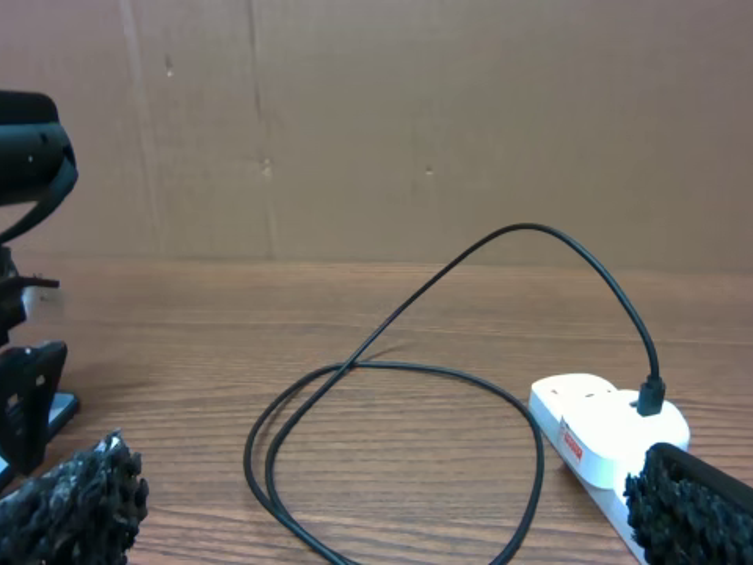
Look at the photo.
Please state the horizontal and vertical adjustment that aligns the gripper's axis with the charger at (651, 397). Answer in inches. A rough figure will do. Right 6 in and down 4 in.
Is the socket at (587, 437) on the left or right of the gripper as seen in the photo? Right.
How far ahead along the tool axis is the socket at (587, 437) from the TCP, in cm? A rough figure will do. 16 cm.
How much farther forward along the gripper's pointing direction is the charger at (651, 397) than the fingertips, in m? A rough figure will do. 0.16 m.
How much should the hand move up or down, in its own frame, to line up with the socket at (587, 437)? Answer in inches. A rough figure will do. Down 5 in.
